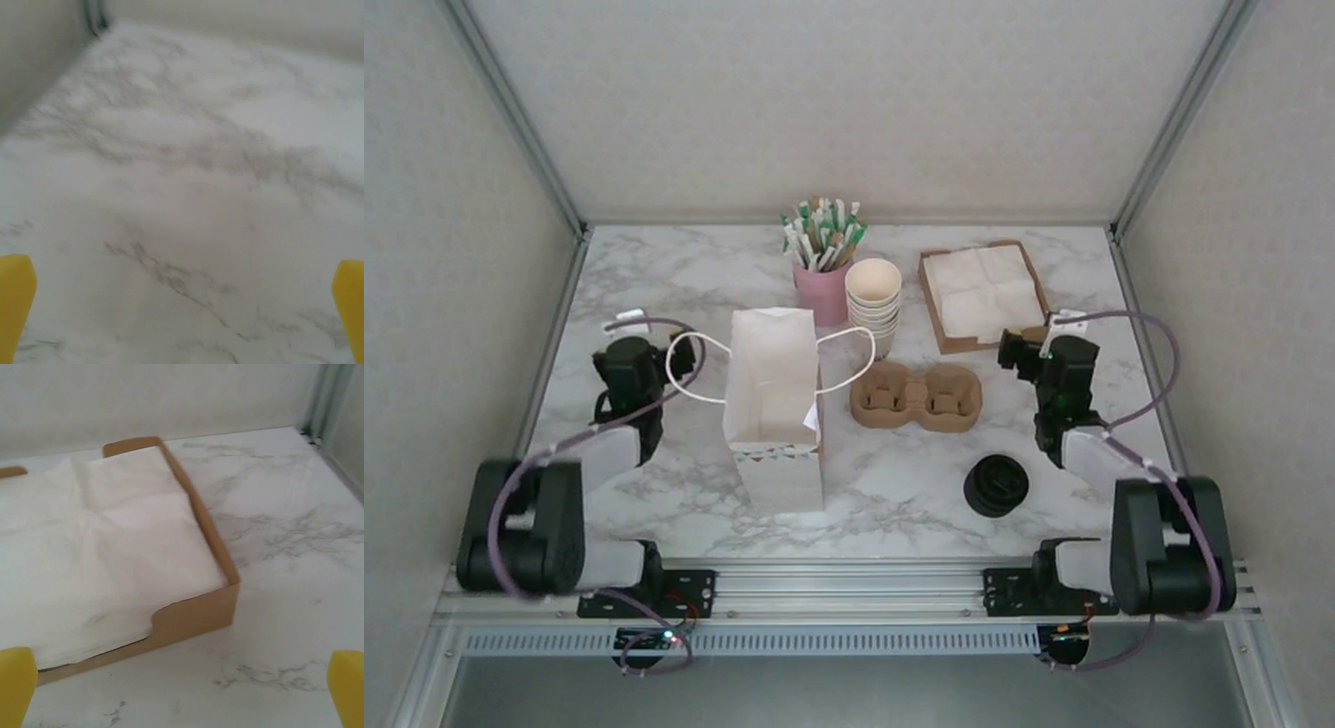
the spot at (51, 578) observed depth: 21 cm
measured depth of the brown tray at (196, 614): 20 cm
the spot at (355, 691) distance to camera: 8 cm
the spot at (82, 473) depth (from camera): 30 cm
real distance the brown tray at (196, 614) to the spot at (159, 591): 3 cm
